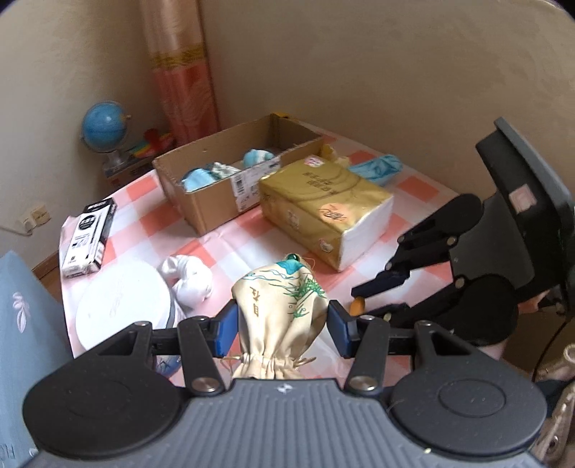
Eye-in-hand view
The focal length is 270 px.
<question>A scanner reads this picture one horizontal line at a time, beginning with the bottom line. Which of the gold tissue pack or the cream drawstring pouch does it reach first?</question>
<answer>the cream drawstring pouch</answer>
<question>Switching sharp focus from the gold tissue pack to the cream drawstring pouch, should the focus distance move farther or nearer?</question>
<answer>nearer</answer>
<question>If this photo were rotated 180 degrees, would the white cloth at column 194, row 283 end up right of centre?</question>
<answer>yes</answer>
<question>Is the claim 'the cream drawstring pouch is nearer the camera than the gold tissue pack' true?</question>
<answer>yes</answer>
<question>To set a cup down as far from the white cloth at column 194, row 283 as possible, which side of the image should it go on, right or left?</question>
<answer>right</answer>
